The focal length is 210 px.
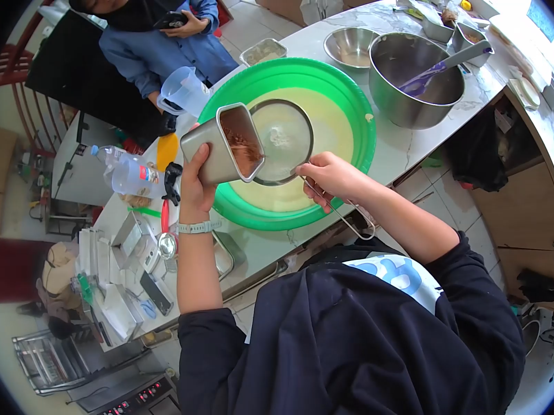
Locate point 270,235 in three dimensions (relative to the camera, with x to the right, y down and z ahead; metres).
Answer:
(-0.017, 0.067, 0.511)

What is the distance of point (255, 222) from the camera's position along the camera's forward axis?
38.0cm

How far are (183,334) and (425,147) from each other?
64.2 cm

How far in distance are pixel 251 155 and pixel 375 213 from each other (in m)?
0.23

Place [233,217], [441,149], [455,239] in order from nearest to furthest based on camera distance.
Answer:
[455,239], [233,217], [441,149]

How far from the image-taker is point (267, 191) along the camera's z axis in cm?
45.8

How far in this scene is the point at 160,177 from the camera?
1.966 ft

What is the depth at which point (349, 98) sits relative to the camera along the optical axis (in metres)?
0.37

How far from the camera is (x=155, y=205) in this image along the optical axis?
0.62 meters

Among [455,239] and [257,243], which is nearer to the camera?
[455,239]

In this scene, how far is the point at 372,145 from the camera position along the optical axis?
33.7 centimetres

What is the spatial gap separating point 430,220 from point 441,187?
110.3cm

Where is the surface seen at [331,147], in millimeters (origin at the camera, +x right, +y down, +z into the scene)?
(114, -125, 424)

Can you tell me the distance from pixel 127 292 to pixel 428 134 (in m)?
1.14

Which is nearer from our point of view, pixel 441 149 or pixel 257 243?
pixel 257 243

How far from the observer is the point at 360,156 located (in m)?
0.36

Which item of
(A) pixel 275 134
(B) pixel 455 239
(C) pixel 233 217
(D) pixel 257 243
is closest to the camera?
(B) pixel 455 239

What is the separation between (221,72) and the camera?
0.68 metres

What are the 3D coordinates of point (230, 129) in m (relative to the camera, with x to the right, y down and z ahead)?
(-0.086, -0.143, 0.367)

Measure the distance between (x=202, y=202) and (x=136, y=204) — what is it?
45.2cm

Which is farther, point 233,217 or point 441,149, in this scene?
point 441,149

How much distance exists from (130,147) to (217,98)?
1.57 meters

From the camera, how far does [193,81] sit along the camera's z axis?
1.575 ft
